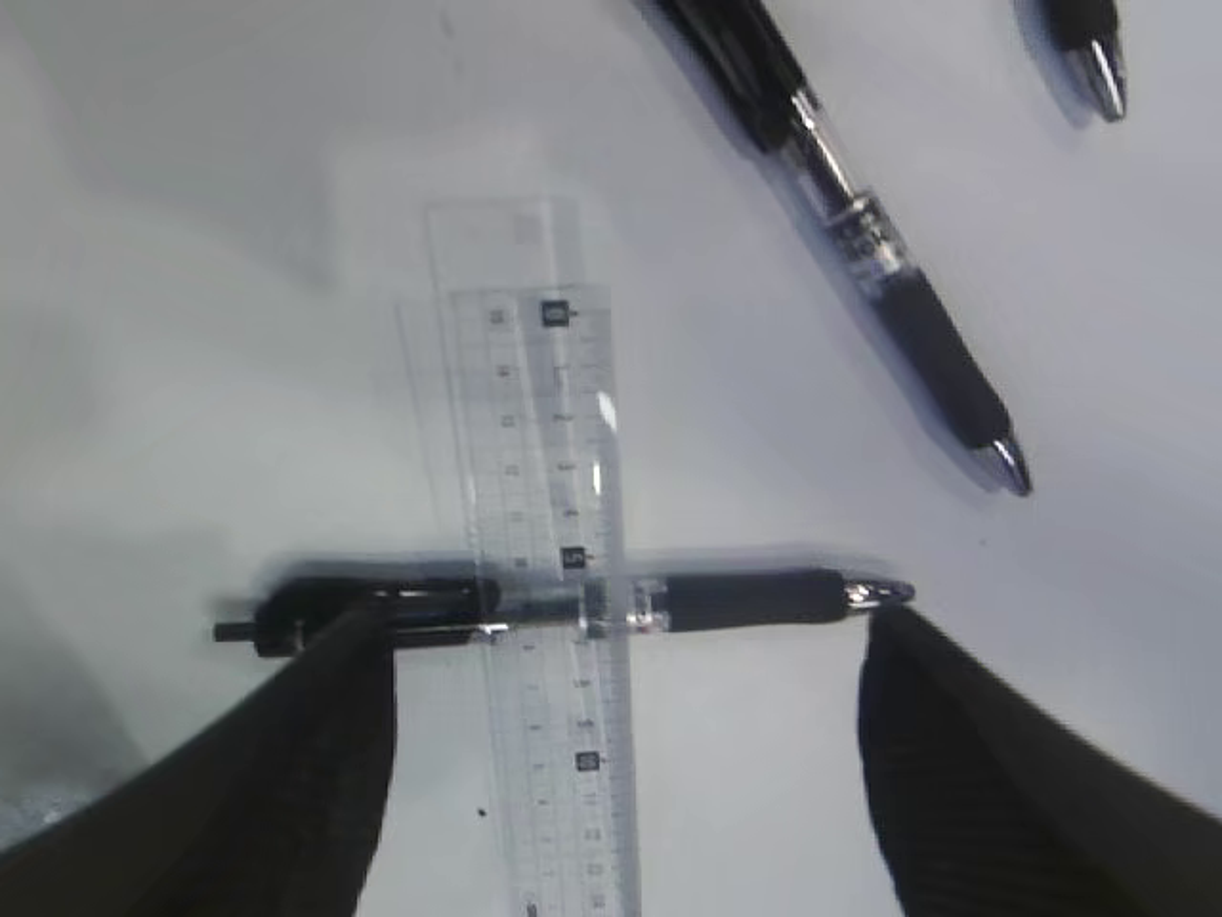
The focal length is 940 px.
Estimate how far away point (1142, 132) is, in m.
0.19
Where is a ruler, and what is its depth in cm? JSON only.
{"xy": [527, 352], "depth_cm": 19.2}
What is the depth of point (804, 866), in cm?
22.7
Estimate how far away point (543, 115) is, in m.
0.18
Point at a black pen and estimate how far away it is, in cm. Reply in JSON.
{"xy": [430, 612], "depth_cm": 19.5}
